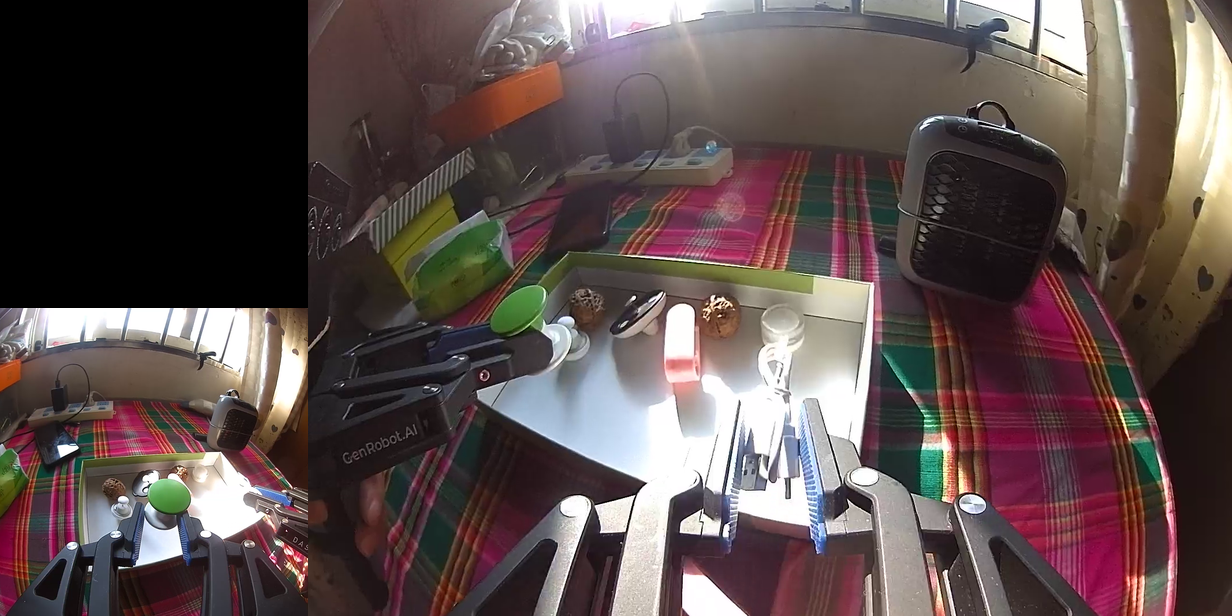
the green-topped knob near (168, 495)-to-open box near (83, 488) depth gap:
0.07 meters.
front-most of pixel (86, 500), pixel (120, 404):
Pixel (86, 500).
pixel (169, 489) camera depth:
0.11 meters.
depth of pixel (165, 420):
0.40 meters.
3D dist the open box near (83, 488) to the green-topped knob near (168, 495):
0.13 meters.
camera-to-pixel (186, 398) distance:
0.56 meters.
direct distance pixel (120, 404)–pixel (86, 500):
0.36 meters.
